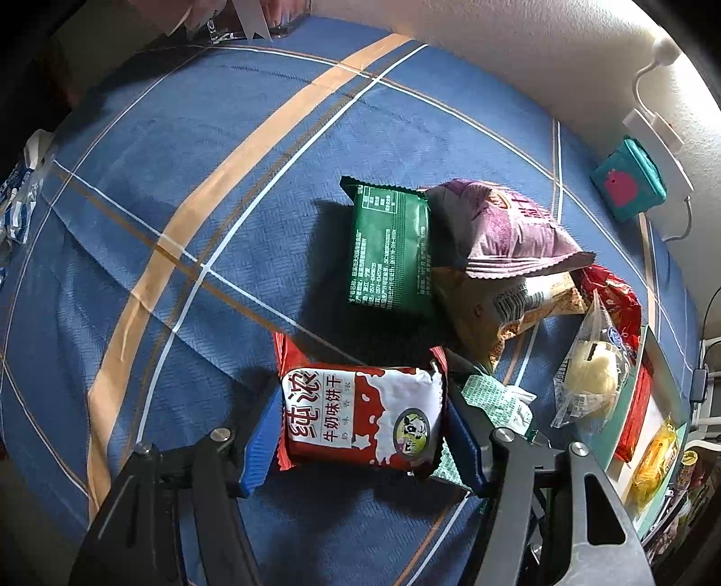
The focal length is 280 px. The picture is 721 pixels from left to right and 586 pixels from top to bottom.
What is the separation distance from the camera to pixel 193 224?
0.14 meters

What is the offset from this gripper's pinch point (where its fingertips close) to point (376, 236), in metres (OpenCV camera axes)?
(0.009, -0.070, 0.001)

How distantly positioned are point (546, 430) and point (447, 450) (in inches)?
3.92

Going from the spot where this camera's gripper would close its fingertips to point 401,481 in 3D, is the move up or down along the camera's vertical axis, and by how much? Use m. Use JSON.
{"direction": "down", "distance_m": 0.063}

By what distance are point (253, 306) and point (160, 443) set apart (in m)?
0.10

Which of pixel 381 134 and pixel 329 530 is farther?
pixel 381 134

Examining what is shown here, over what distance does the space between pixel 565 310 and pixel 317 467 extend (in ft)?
0.58

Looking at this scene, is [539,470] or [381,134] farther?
[381,134]

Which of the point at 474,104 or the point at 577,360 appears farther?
the point at 474,104

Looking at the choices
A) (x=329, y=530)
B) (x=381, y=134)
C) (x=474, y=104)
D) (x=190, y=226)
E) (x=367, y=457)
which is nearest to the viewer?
(x=367, y=457)

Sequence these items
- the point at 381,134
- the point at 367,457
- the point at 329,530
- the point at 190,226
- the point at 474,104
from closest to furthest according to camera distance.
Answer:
the point at 367,457 < the point at 329,530 < the point at 190,226 < the point at 381,134 < the point at 474,104

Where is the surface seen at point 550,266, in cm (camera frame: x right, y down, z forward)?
(8.0, -1.8, 9.4)

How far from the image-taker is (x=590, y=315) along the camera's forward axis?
0.445ft

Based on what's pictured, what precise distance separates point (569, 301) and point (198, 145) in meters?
0.28

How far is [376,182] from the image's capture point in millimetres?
167

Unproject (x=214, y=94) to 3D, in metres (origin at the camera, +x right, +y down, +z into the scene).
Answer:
(-0.132, -0.195, 0.168)

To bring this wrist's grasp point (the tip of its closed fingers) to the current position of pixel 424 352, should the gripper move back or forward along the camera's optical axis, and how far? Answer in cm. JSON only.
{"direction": "forward", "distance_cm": 1.9}

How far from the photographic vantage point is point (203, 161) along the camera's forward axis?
0.505ft

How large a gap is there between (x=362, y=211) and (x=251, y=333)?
0.282 ft

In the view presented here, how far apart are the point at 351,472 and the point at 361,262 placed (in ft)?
0.36

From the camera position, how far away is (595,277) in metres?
0.15

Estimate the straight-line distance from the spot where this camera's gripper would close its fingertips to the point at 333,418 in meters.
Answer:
0.03

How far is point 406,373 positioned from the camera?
101 mm

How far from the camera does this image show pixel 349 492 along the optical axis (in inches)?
5.09

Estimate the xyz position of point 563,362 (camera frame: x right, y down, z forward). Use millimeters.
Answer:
(144, 37, 155)

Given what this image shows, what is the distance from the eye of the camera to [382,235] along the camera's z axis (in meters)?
0.13

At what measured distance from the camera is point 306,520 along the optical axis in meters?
0.12
